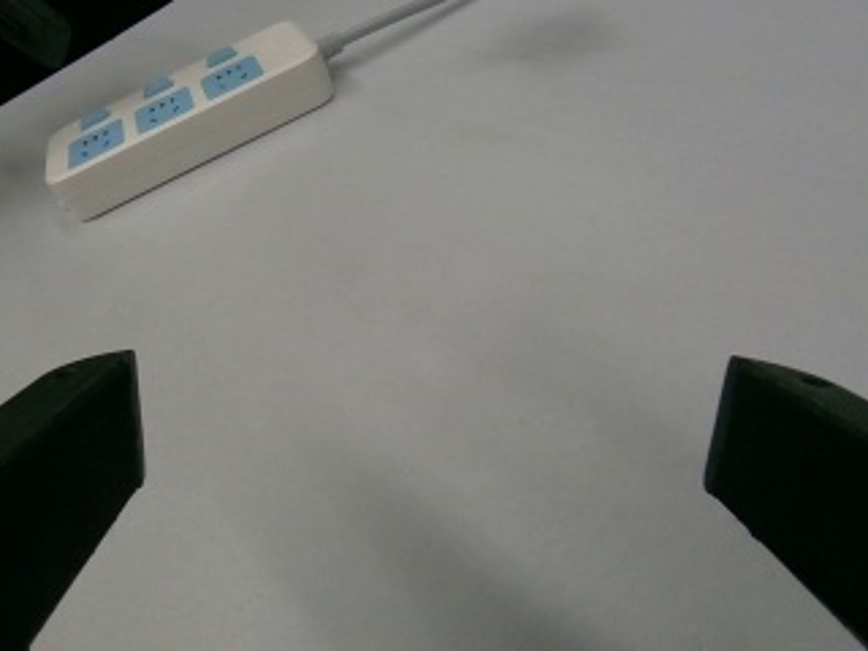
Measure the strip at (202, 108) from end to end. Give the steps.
Actual span ≈ 16.3 cm
Edge pixels: (47, 186), (322, 50)
Span in the image = √((322 − 47)² + (186 − 50)²) = 307 px
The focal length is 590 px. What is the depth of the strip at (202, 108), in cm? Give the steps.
Distance = focal length × actual span ÷ span in the image = 590 × 16.3 ÷ 307 = 31.3 cm
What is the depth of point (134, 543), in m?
0.194
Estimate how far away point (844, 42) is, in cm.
22.9
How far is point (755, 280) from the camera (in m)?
0.180
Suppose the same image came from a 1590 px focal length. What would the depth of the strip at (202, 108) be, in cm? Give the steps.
Distance = focal length × actual span ÷ span in the image = 1590 × 16.3 ÷ 307 = 84.4 cm
